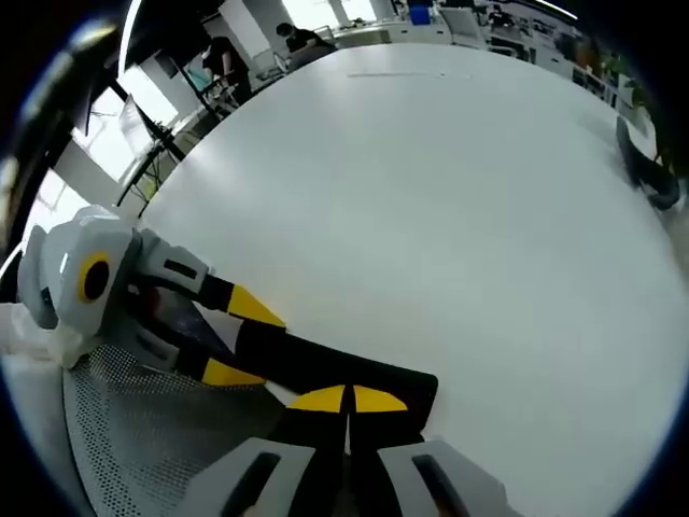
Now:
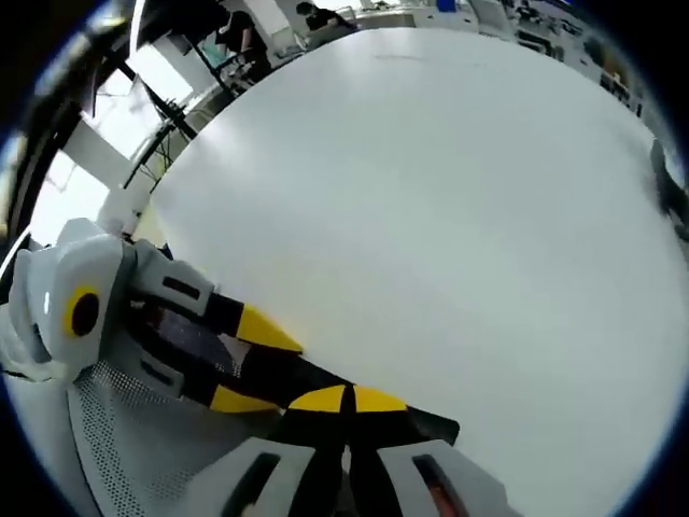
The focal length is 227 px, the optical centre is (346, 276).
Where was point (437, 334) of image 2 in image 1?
[411, 297]
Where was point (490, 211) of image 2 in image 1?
[453, 192]
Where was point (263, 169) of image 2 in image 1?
[251, 176]
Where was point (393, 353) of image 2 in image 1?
[371, 318]
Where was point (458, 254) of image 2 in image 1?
[425, 229]
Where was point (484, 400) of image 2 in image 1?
[466, 356]
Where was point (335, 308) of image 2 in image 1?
[317, 284]
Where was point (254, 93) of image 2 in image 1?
[240, 112]
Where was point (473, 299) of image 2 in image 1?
[442, 265]
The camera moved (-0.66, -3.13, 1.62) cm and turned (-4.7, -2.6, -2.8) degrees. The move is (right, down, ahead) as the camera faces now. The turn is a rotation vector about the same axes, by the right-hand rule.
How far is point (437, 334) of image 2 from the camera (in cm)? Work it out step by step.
Same point in image 1: (411, 297)
Lens distortion: too large to triangulate
Estimated depth ≈ 12.8 cm
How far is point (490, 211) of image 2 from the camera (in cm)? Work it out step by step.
Same point in image 1: (453, 192)
Lens distortion: too large to triangulate
Estimated depth ≈ 14.2 cm
